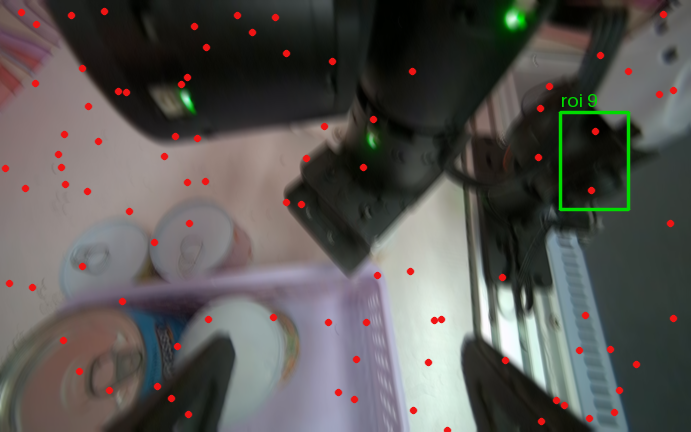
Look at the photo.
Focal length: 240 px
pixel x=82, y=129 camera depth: 35.8 centimetres
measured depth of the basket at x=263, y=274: 19.6 centimetres
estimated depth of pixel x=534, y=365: 24.6 centimetres
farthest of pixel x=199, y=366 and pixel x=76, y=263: pixel x=76, y=263
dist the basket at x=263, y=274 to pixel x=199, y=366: 12.2 centimetres
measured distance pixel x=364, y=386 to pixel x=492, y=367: 19.4 centimetres
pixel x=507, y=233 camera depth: 29.2 centimetres
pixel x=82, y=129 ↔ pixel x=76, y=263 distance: 25.7 centimetres
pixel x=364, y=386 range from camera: 23.5 centimetres
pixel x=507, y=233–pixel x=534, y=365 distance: 13.1 centimetres
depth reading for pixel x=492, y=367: 7.9 centimetres
